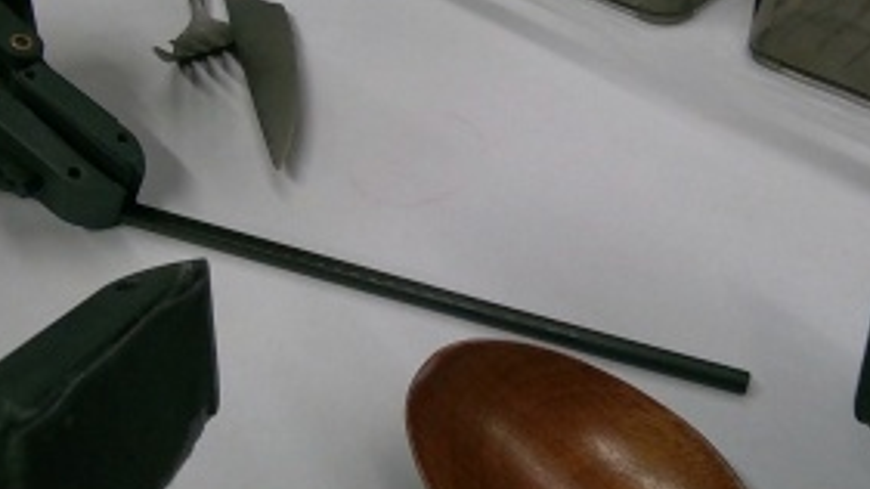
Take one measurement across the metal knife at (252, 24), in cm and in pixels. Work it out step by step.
Actual size ≈ 2.0 cm
Edge pixels: (232, 31), (285, 15)
Apparent size = sqrt((285 - 232)^2 + (31 - 15)^2) = 55 px
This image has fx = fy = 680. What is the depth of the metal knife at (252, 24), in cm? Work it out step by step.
Depth = focal length * actual size / apparent size = 680 * 2.0 / 55 = 24.7 cm
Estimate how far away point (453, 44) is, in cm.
22.6
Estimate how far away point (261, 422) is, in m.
0.142
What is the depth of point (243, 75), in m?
0.231
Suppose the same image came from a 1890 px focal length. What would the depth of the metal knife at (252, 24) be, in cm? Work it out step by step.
Depth = focal length * actual size / apparent size = 1890 * 2.0 / 55 = 68.7 cm
